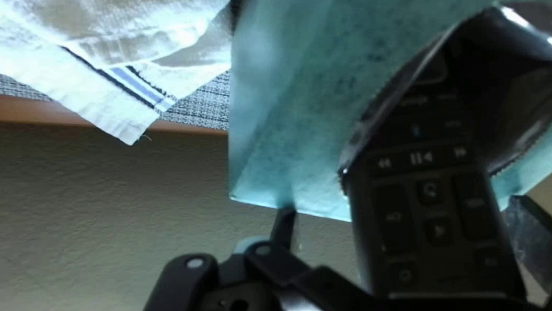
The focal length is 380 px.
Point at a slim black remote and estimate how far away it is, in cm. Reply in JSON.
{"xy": [433, 250], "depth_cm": 10.8}
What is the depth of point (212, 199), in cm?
32.9
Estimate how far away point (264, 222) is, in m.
0.329
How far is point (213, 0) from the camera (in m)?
0.173
